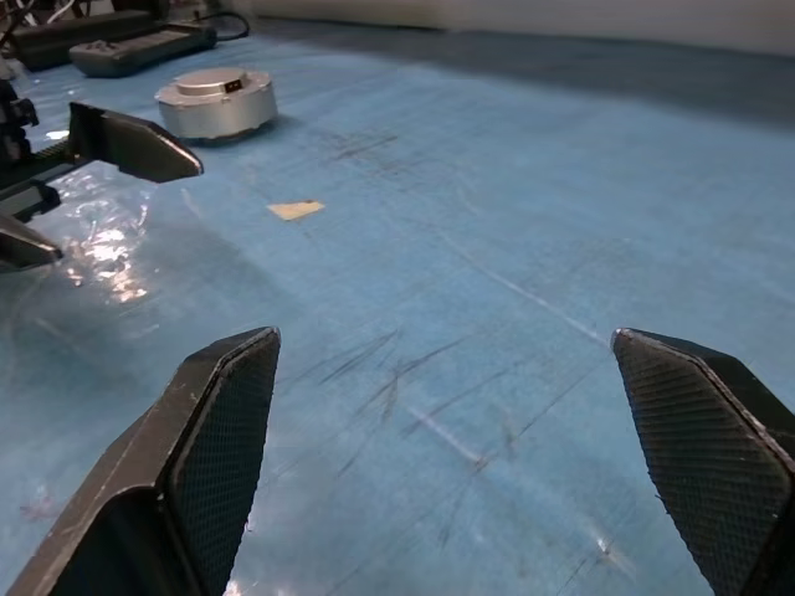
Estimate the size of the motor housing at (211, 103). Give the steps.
True size ≈ 8.8 cm
Edge pixels: (160, 112), (274, 93)
Size in pixels = √((274 − 160)² + (112 − 93)²) = 116 px
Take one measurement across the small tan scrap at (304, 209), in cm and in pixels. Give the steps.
True size ≈ 3.0 cm
Edge pixels: (272, 213), (324, 207)
Size in pixels = √((324 − 272)² + (213 − 207)²) = 52 px
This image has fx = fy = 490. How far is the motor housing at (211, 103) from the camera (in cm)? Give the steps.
Depth = focal length × true size ÷ size in pixels = 490 × 8.8 ÷ 116 = 37.2 cm
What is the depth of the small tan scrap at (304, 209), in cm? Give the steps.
Depth = focal length × true size ÷ size in pixels = 490 × 3.0 ÷ 52 = 28.3 cm
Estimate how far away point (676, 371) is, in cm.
8.1
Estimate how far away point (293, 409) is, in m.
0.169
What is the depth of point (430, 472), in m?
0.146
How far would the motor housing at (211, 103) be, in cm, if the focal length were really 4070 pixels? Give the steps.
Depth = focal length × true size ÷ size in pixels = 4070 × 8.8 ÷ 116 = 308.8 cm
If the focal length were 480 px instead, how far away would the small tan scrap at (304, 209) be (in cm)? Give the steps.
Depth = focal length × true size ÷ size in pixels = 480 × 3.0 ÷ 52 = 27.7 cm
